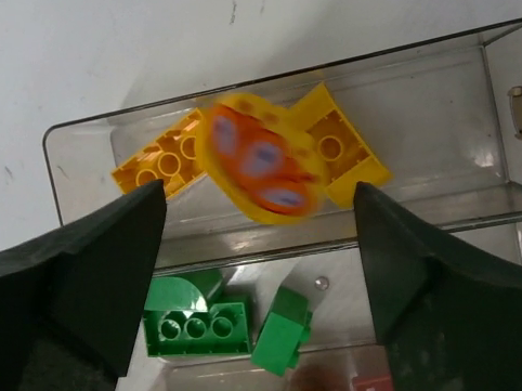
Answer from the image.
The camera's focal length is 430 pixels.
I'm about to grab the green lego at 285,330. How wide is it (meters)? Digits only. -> 0.024
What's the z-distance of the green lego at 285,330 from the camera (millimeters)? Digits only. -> 221
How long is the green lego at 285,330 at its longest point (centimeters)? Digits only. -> 4.4
